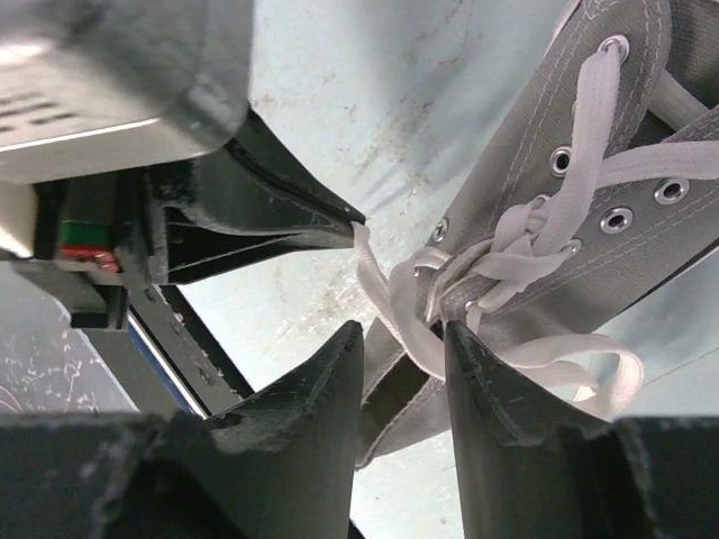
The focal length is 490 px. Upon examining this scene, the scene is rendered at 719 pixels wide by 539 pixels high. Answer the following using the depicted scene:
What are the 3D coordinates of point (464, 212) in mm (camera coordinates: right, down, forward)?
(37, -20, 167)

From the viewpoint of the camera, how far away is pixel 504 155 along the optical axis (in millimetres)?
154

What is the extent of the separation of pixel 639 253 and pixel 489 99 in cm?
8.8

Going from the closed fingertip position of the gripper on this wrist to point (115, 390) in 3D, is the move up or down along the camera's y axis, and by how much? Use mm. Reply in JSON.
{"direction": "down", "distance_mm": 85}

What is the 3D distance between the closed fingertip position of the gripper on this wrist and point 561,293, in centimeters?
5.4

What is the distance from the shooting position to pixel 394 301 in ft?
0.548

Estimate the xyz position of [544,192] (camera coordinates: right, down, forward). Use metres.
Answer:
(0.059, -0.025, 0.149)

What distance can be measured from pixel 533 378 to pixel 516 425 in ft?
0.334

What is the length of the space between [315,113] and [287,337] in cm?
13.6

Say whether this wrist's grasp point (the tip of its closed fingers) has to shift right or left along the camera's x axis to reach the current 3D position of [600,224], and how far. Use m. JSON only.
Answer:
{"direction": "right", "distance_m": 0.058}

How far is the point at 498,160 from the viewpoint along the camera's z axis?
15.7 cm

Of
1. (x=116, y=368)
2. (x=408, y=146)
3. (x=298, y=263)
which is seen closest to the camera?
(x=408, y=146)

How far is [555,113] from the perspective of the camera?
0.142 m

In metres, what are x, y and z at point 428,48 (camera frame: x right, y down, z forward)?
(0.029, -0.092, 0.199)

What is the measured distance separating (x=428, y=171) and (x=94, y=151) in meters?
0.167

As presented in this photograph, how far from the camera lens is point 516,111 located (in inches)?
5.92

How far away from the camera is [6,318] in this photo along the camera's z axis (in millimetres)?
504

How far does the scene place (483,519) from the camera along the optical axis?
79 mm

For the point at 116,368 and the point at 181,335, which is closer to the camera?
the point at 181,335

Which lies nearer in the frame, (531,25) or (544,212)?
(544,212)

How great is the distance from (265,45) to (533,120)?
0.153 metres

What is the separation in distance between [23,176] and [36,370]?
518 millimetres

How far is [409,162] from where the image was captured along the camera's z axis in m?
0.220

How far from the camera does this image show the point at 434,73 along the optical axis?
0.201 metres

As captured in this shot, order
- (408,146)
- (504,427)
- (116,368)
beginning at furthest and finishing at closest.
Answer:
(116,368) > (408,146) > (504,427)

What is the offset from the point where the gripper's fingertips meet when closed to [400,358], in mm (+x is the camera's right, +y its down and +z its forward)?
(3, 16, 37)
